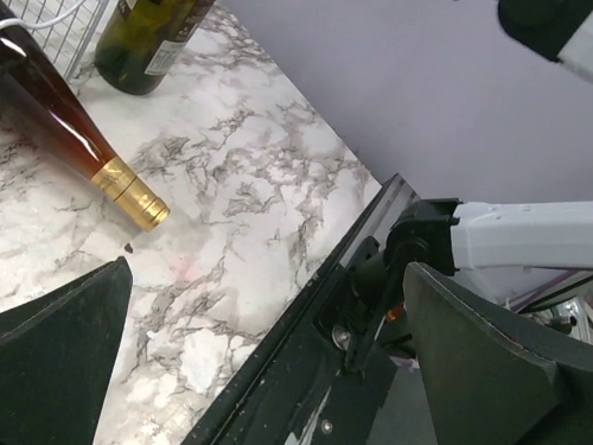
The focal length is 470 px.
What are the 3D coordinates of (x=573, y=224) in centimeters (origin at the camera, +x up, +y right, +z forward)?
(-0.2, 23.9, 40.3)

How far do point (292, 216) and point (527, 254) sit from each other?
0.258 meters

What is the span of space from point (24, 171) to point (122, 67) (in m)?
0.156

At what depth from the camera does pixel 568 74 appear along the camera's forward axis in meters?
0.637

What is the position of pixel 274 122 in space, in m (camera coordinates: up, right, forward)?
(0.140, -0.031, 0.651)

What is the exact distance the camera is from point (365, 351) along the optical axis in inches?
19.85

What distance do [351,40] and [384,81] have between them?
0.083 meters

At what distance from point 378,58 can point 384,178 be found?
0.202 metres

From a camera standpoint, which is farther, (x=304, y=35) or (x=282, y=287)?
(x=304, y=35)

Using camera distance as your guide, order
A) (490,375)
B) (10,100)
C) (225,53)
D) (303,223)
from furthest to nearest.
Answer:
(225,53)
(303,223)
(10,100)
(490,375)

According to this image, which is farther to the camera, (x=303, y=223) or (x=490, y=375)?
(x=303, y=223)

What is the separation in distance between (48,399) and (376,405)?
0.434 m

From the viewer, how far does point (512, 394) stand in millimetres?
81

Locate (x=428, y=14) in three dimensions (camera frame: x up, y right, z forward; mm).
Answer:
(304, 193, 675)

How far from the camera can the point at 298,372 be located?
0.442 metres

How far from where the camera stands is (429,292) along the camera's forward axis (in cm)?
12.6

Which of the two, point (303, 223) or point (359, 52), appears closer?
point (303, 223)

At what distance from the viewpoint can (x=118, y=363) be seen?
0.335 meters

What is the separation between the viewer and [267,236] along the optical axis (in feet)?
1.690

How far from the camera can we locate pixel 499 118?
69.8 centimetres

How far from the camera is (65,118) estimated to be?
1.151ft

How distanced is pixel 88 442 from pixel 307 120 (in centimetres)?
64.1

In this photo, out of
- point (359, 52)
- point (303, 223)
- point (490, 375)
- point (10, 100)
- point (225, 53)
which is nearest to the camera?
point (490, 375)
